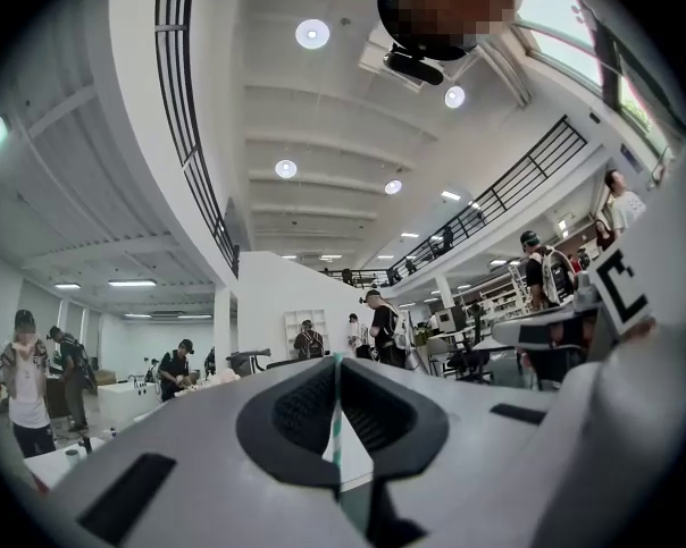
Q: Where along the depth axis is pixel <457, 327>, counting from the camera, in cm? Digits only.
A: 296.3
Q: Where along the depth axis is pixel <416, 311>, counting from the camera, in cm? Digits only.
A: 859.5
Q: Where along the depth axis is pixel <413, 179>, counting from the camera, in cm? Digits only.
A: 627.9
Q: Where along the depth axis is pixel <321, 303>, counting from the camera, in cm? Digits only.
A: 467.8
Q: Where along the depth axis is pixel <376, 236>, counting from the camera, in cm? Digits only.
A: 919.0
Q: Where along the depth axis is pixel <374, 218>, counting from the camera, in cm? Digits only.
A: 862.8
